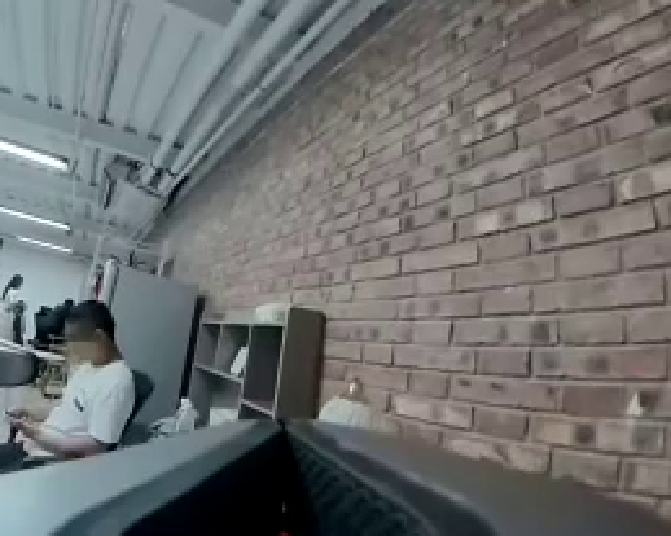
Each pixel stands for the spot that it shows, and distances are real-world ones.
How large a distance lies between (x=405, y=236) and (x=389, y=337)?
0.276 m

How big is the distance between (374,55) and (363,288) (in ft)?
2.995

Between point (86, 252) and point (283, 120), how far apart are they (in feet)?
11.687

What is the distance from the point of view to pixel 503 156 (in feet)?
2.814

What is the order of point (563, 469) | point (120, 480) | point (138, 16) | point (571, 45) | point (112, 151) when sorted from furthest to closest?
point (112, 151) > point (138, 16) > point (571, 45) > point (563, 469) > point (120, 480)

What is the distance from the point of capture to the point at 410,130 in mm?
1139

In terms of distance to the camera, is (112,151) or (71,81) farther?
(112,151)

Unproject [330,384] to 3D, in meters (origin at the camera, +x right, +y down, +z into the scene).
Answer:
(-0.012, 0.361, 1.198)

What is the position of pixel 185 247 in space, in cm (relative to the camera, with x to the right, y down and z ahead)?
(-126.1, -16.4, 312.7)

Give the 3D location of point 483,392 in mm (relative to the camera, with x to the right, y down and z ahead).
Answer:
(307, 258, 789)

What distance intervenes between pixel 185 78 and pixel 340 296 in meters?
2.228

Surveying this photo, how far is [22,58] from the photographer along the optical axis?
2.182m

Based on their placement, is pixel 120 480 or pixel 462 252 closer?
pixel 120 480

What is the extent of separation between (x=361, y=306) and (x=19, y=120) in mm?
3552

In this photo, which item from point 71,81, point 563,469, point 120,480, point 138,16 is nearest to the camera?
point 120,480

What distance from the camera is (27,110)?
2.703 meters

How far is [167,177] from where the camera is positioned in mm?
3350

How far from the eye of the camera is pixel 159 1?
1577 millimetres

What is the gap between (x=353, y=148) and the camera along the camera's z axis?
54.22 inches

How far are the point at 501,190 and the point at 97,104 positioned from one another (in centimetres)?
336.5

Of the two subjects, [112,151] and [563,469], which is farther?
[112,151]

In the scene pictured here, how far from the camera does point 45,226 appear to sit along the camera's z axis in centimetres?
389.6

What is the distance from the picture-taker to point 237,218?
2.230 metres
